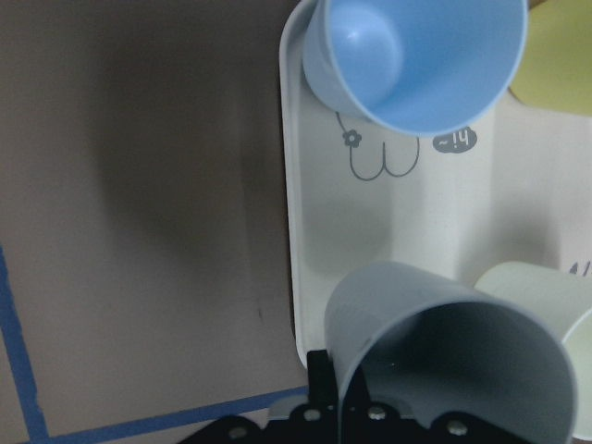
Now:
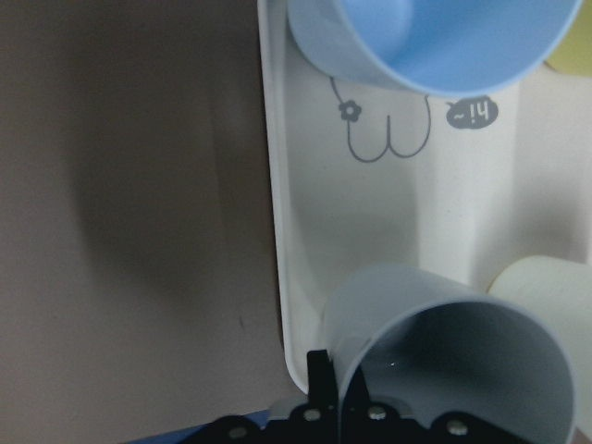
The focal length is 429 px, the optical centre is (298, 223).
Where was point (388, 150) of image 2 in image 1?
[384, 170]
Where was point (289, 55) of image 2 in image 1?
[303, 94]
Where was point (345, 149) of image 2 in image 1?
[348, 169]
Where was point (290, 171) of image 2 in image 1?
[303, 187]
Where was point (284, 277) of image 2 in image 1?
[296, 276]
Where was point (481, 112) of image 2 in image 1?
[462, 139]
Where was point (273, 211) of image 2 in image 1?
[288, 220]
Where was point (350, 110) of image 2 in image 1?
[352, 138]
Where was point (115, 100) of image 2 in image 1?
[163, 130]
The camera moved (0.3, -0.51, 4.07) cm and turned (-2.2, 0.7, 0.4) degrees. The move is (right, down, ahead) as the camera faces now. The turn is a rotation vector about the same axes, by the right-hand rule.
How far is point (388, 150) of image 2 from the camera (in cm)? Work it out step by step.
In image 1: (384, 170)
Lens distortion: small
Corrected for the turn = (384, 170) rotated by (2.2, -0.7, -0.4) degrees = (379, 153)
Shift in x = 379 - 388 = -9 px, too small to triangulate
Estimated depth: about 20.4 cm
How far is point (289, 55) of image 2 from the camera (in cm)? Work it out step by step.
In image 1: (303, 94)
Lens distortion: small
Corrected for the turn = (303, 94) rotated by (2.2, -0.7, -0.4) degrees = (297, 76)
Shift in y = 76 - 55 = 21 px
Pixels from centre = 76 - 223 = -147 px
Depth = (focal length * move down - pixels from centre * move ahead) / shift = (429 * (-0.51) - (-147) * 4.07) / 21 = (-218.79 - (-598.29)) / 21 = 379.5 / 21 = 18.1 cm
